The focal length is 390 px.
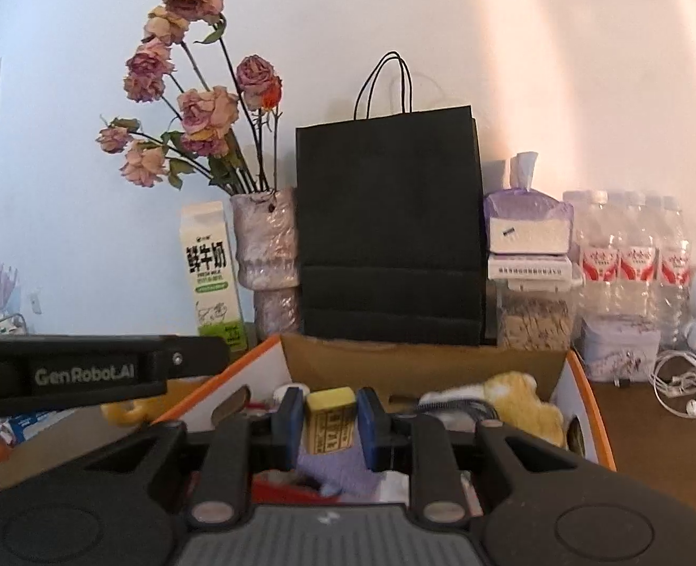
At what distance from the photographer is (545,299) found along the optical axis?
17.36 inches

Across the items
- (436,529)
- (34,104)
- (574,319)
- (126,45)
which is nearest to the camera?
(436,529)

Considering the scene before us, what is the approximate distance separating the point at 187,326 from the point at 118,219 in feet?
1.13

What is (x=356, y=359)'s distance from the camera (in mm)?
430

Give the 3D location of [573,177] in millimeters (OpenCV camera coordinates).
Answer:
(329, -156, 491)

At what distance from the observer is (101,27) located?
2.546ft

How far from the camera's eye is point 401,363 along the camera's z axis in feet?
1.35

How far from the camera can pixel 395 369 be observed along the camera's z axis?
417 millimetres

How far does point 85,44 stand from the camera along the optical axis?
81.4 cm

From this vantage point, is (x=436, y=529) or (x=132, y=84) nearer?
(x=436, y=529)

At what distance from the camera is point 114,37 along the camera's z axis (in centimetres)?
76.6

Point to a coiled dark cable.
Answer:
[464,406]

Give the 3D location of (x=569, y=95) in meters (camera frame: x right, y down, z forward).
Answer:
(0.324, -0.276, 0.462)

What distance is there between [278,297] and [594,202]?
1.613ft

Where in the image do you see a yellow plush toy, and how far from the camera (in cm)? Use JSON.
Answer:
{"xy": [519, 398], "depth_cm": 30.6}

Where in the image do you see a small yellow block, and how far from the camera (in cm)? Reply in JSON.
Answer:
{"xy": [330, 422], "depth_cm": 12.2}

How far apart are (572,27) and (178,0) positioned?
0.54 metres

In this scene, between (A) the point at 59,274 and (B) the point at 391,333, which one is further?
(A) the point at 59,274

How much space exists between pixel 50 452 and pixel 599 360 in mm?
663

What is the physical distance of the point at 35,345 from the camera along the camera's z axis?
0.252 ft
